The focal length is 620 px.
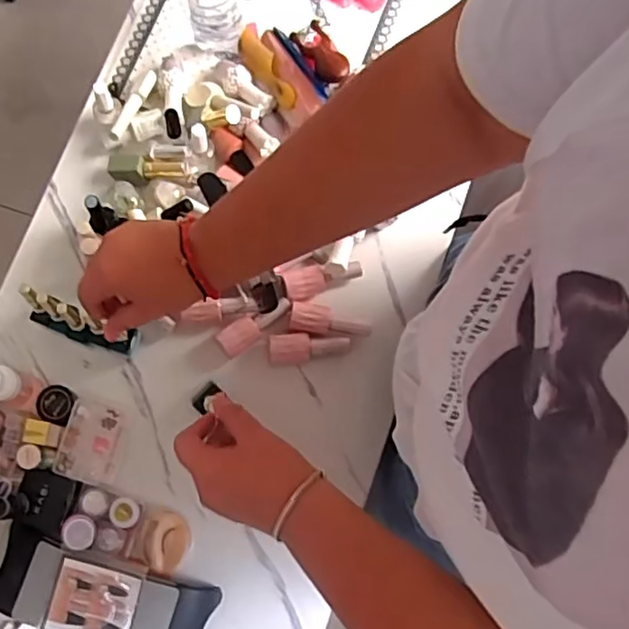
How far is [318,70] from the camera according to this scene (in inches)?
28.82

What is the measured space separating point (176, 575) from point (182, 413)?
0.160m

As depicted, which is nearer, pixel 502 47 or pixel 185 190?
pixel 502 47

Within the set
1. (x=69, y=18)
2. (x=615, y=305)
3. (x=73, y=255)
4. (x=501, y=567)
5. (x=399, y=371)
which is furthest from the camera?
(x=69, y=18)

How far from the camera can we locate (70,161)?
67.9 centimetres

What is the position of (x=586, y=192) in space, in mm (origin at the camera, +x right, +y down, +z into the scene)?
(104, -47, 270)

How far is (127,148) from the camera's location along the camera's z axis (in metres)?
0.678

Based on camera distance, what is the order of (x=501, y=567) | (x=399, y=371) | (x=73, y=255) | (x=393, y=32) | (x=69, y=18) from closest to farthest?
1. (x=501, y=567)
2. (x=399, y=371)
3. (x=73, y=255)
4. (x=393, y=32)
5. (x=69, y=18)

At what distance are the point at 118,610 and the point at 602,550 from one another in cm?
43.3

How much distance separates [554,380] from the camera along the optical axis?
0.273 m

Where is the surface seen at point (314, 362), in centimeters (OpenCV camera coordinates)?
(-0.7, 5.3, 65.3)

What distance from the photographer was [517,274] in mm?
398

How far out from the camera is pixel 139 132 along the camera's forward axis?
681mm

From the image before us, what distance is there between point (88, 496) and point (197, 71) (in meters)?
0.492

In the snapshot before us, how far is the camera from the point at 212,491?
18.97 inches

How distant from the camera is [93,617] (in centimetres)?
51.3

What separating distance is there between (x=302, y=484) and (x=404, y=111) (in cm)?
27.3

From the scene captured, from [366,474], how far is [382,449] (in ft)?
0.101

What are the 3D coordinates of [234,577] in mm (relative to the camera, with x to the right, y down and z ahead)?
(-84, 265, 597)

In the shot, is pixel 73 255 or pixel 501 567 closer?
pixel 501 567

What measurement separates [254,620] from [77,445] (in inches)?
9.69

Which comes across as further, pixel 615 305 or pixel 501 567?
pixel 501 567

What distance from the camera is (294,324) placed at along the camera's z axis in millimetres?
649
